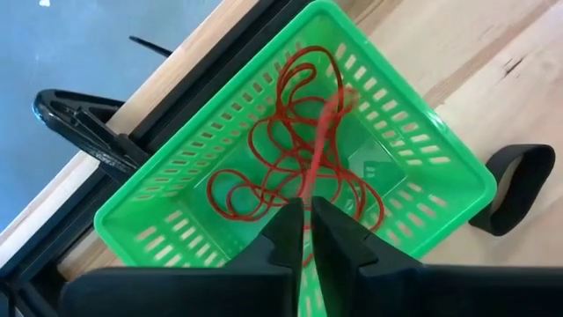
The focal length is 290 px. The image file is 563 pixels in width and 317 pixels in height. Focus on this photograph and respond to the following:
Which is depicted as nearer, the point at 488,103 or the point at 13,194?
the point at 488,103

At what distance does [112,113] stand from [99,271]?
7.52 inches

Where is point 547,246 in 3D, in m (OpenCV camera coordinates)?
(0.158, 0.051, 0.169)

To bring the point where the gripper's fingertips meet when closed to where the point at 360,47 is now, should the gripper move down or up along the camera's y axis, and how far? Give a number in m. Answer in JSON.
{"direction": "up", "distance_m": 0.066}

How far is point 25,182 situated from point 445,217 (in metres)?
1.367

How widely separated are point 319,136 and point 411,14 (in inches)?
3.54

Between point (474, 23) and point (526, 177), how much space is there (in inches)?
3.63

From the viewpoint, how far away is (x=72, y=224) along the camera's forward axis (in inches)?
7.14

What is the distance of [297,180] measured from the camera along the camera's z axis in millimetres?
179

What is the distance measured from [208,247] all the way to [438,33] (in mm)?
191

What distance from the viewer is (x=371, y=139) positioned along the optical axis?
17.4 centimetres

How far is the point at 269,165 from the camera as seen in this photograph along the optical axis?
179 millimetres

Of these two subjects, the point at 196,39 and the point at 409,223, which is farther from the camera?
the point at 196,39

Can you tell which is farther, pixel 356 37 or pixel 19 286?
pixel 19 286

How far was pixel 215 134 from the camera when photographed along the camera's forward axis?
0.486 ft

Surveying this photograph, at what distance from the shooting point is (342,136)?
0.576ft

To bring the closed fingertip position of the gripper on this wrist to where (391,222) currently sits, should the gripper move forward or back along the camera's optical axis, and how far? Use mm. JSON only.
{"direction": "forward", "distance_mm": 43}

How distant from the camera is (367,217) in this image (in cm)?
17.4

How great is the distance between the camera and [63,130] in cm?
15.1

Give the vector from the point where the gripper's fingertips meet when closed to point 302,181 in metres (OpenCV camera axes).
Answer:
(0.002, -0.006, 0.069)

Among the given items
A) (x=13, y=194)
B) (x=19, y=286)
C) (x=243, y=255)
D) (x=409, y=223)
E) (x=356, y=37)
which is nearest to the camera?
(x=243, y=255)

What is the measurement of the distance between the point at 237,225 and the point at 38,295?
0.458ft

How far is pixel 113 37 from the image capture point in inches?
37.88

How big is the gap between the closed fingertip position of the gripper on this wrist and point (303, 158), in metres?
0.071

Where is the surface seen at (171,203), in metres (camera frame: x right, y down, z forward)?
(-0.070, 0.027, 0.178)

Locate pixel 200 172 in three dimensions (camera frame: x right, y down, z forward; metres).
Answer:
(-0.052, 0.007, 0.178)

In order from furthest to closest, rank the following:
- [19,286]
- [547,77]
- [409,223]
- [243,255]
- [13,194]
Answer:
[13,194]
[19,286]
[547,77]
[409,223]
[243,255]
